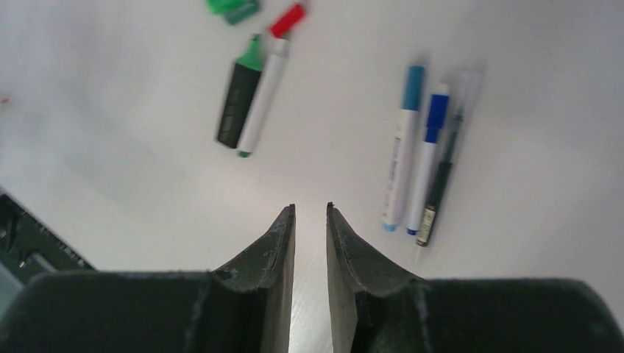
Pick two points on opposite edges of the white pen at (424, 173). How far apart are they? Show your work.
Actual span ≈ 11.1 cm
Opposite edges: (412, 235), (443, 83)
Span in the image = sqrt((443 - 412)^2 + (235 - 83)^2) = 155 px
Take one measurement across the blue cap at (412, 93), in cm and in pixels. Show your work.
Actual span ≈ 3.0 cm
Opposite edges: (410, 109), (417, 66)
Span in the image = sqrt((417 - 410)^2 + (109 - 66)^2) = 44 px
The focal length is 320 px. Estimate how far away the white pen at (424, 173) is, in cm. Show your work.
Depth = focal length * actual span / span in the image = 320 * 11.1 / 155 = 22.9 cm
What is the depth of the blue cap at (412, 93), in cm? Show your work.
Depth = focal length * actual span / span in the image = 320 * 3.0 / 44 = 21.8 cm
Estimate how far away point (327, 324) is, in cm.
29.1
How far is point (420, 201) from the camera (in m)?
0.232
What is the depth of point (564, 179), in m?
0.203
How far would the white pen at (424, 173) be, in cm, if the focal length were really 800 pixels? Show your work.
Depth = focal length * actual span / span in the image = 800 * 11.1 / 155 = 57.3 cm
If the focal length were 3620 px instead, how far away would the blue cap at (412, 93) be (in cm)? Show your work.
Depth = focal length * actual span / span in the image = 3620 * 3.0 / 44 = 246.8 cm
